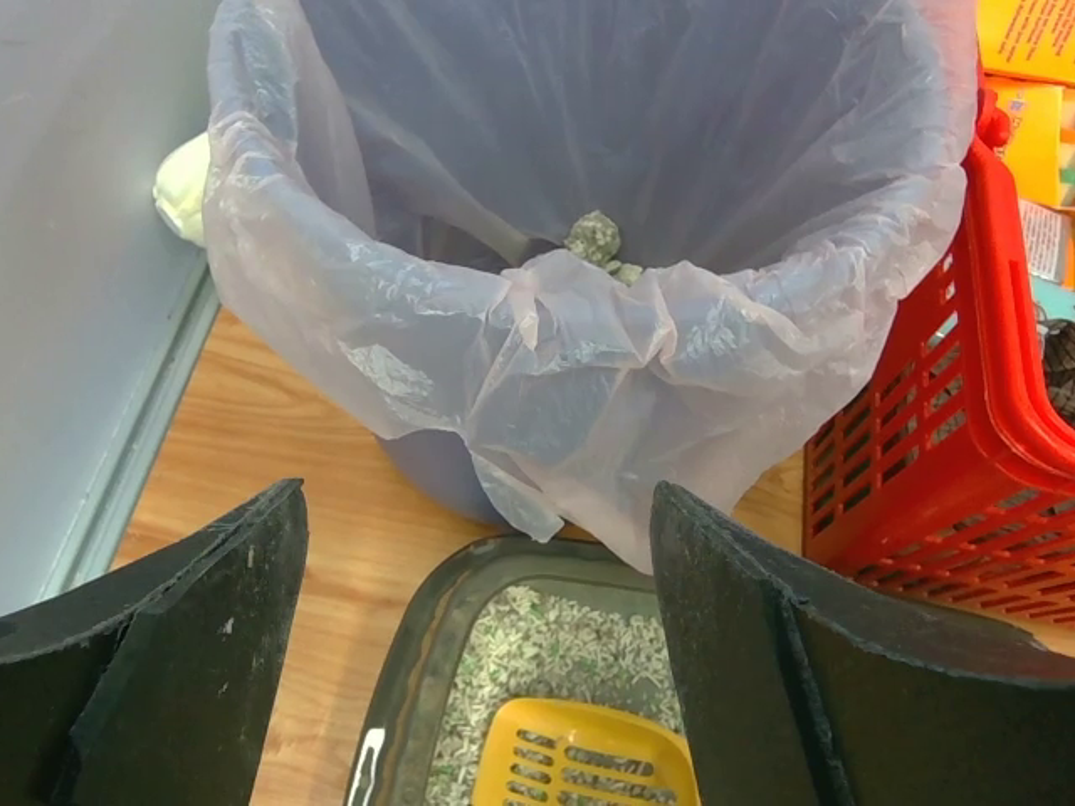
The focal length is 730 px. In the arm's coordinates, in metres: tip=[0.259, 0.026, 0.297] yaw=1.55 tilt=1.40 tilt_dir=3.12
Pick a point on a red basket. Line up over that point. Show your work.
Red basket: pixel (981, 511)
Going straight down, the gripper lands at: (476, 691)
Error right in the picture ≈ 0.200 m
Error up in the picture ≈ 0.047 m
Picture right, in the arm's axes = (cos(yaw), sin(yaw)) = (cos(1.55), sin(1.55)) = (0.021, 1.000)
Picture up, in the arm's axes = (-sin(yaw), cos(yaw)) = (-1.000, 0.021)
Move = error right · picture right + error up · picture up = 0.200 · (0.021, 1.000) + 0.047 · (-1.000, 0.021) = (-0.043, 0.201) m
Goal = tip + move = (0.259, 0.026) + (-0.043, 0.201) = (0.216, 0.227) m
Distance to move = √((-0.043)² + 0.201²) = 0.206 m
Lined up to begin with (within 0.02 m)? 0.206 ≥ 0.02, so no
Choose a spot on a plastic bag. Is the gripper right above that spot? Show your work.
Plastic bag: pixel (755, 126)
Going straight down, the gripper lands at: (476, 691)
Error right in the picture ≈ 0.127 m
Error up in the picture ≈ 0.223 m
Picture right, in the arm's axes = (cos(yaw), sin(yaw)) = (cos(1.55), sin(1.55)) = (0.021, 1.000)
Picture up, in the arm's axes = (-sin(yaw), cos(yaw)) = (-1.000, 0.021)
Move = error right · picture right + error up · picture up = 0.127 · (0.021, 1.000) + 0.223 · (-1.000, 0.021) = (-0.220, 0.132) m
Goal = tip + move = (0.259, 0.026) + (-0.220, 0.132) = (0.039, 0.158) m
Distance to move = √((-0.220)² + 0.132²) = 0.257 m
Lined up (within 0.02 m)? 0.257 ≥ 0.02, so no
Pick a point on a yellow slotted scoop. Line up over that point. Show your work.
Yellow slotted scoop: pixel (571, 754)
Going straight down, the gripper lands at: (476, 691)
Error right in the picture ≈ 0.050 m
Error up in the picture ≈ -0.030 m
Picture right, in the arm's axes = (cos(yaw), sin(yaw)) = (cos(1.55), sin(1.55)) = (0.021, 1.000)
Picture up, in the arm's axes = (-sin(yaw), cos(yaw)) = (-1.000, 0.021)
Move = error right · picture right + error up · picture up = 0.050 · (0.021, 1.000) + (-0.030) · (-1.000, 0.021) = (0.031, 0.049) m
Goal = tip + move = (0.259, 0.026) + (0.031, 0.049) = (0.290, 0.075) m
Distance to move = √(0.031² + 0.049²) = 0.058 m
Lined up to begin with (within 0.02 m)? 0.058 ≥ 0.02, so no
